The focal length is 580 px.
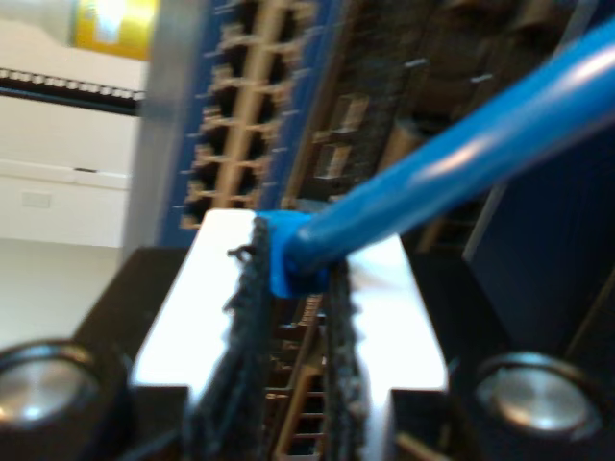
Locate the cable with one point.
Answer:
[453,164]

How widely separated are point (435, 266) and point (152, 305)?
42 millimetres

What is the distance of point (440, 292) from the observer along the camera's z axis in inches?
3.30

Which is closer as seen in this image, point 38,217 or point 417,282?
point 417,282

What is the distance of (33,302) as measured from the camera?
2.968 metres

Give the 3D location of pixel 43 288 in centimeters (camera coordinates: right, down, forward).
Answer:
(-139.7, 31.1, 304.4)

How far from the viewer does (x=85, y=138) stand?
2.974 metres

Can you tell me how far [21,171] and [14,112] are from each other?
31.1 centimetres

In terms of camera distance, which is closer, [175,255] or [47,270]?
[175,255]

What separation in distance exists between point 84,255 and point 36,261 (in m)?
0.244

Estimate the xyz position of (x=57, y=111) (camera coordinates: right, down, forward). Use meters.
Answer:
(-1.256, -0.570, 2.881)

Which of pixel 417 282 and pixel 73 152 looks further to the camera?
pixel 73 152

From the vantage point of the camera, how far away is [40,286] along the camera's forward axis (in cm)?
305.0

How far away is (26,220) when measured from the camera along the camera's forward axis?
123.44 inches

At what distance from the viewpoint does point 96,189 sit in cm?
312.0

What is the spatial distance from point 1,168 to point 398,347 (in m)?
3.324

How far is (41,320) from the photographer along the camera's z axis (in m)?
2.908

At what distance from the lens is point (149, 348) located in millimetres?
71
